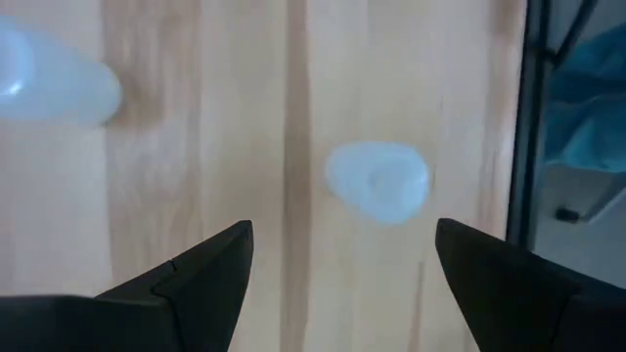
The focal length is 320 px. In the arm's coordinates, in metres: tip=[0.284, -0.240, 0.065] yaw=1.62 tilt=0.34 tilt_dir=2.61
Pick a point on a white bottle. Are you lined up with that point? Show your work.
White bottle: at (60, 87)
Going straight down, the gripper lands at: (309, 204)
Offset right in the picture ≈ -0.098 m
Offset up in the picture ≈ 0.051 m
Picture right, in the arm's axes = (cos(yaw), sin(yaw)) = (cos(1.62), sin(1.62)) = (-0.049, 0.999)
Picture up, in the arm's axes = (-sin(yaw), cos(yaw)) = (-0.999, -0.049)
Move = offset right × picture right + offset up × picture up = -0.098 × (-0.049, 0.999) + 0.051 × (-0.999, -0.049) = (-0.046, -0.100) m
New position = tip + move = (0.284, -0.240) + (-0.046, -0.100) = (0.238, -0.340) m
Distance to move = √((-0.046)² + (-0.100)²) = 0.110 m
Lined up (within 0.02 m)? 0.110 ≥ 0.02, so no
